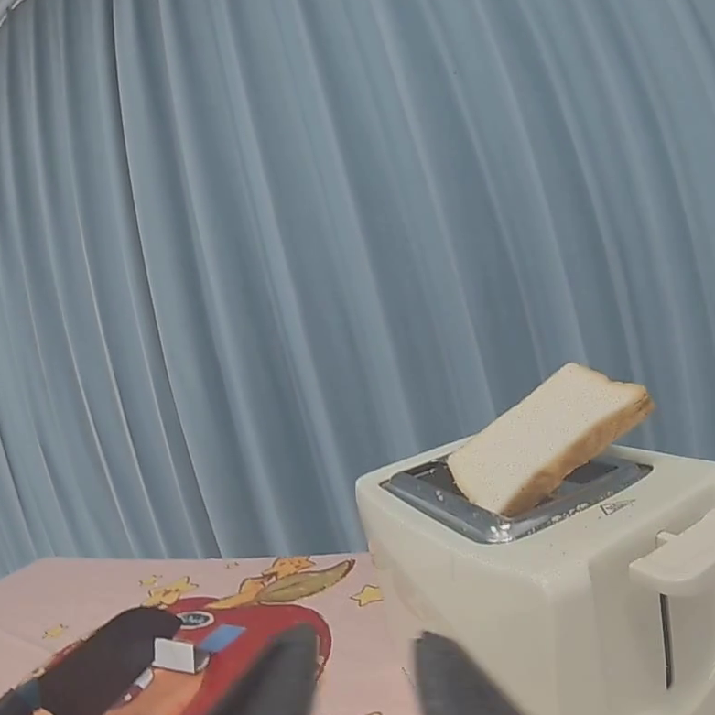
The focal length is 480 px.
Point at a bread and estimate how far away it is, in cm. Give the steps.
Position in the image: (507, 470)
Opposite edges: (467, 499), (619, 382)
Apparent size = sqrt((619 - 467)^2 + (499 - 382)^2) = 192 px
Actual size: about 9.4 cm
Depth = focal length * actual size / apparent size = 480 * 9.4 / 192 = 23.5 cm
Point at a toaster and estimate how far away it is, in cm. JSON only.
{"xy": [604, 606], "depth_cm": 14.2}
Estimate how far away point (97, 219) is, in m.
1.307
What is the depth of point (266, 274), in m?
1.182
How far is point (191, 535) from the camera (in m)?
1.345
